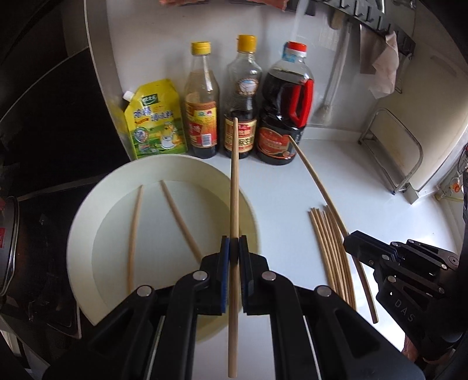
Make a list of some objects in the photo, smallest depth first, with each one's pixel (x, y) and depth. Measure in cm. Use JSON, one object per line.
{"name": "glass bottle yellow cap", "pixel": [198, 48], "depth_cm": 20.3}
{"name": "soy sauce bottle", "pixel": [244, 74], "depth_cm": 24.2}
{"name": "soy sauce bottle", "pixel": [287, 89], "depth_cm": 25.7}
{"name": "soy sauce bottle", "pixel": [201, 91], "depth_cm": 26.8}
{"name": "yellow seasoning pouch", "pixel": [152, 115], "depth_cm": 32.5}

